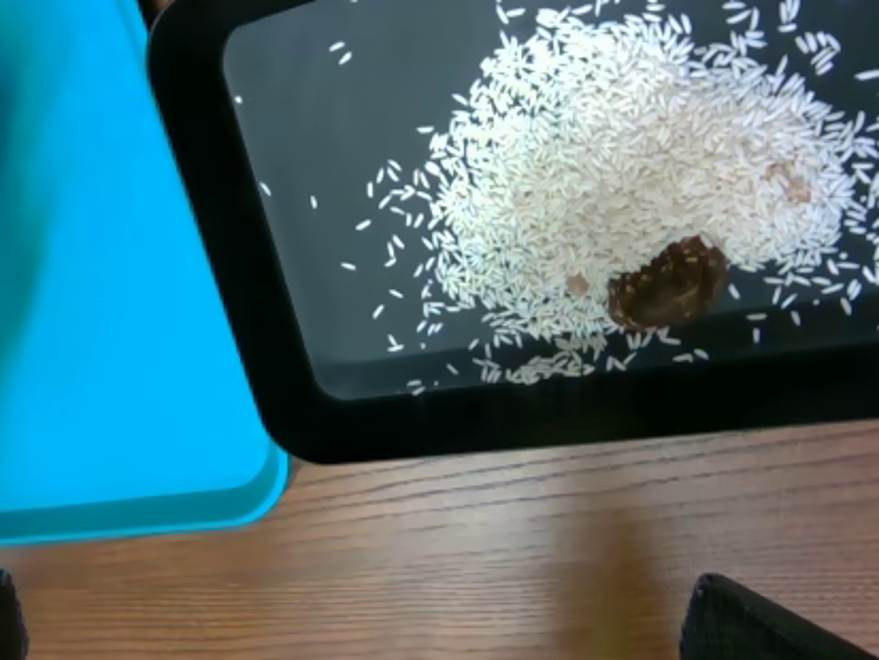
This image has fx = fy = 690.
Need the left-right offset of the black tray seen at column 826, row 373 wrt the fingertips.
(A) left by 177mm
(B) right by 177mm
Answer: B
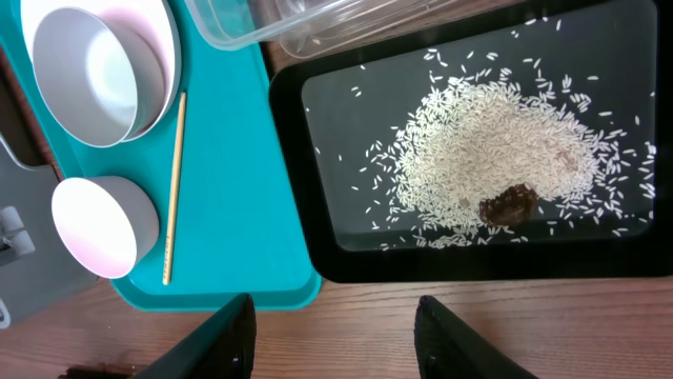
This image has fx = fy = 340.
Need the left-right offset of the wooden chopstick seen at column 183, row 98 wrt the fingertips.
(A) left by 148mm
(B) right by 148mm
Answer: A
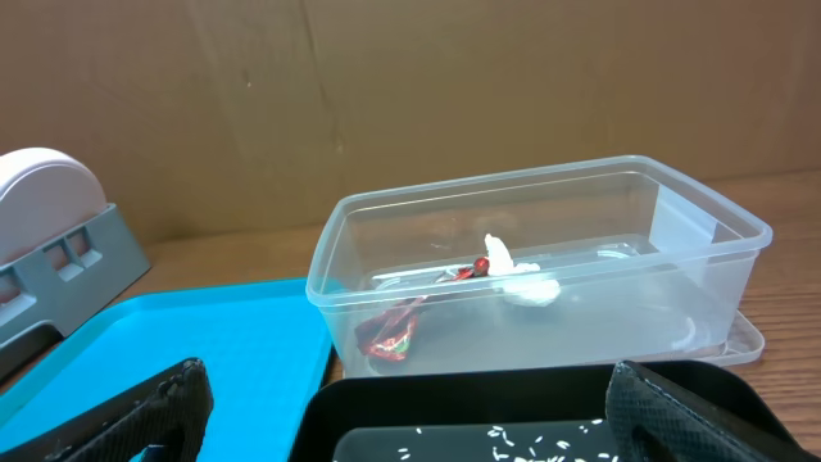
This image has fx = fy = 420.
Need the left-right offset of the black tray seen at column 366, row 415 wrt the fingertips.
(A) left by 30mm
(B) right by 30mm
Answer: A
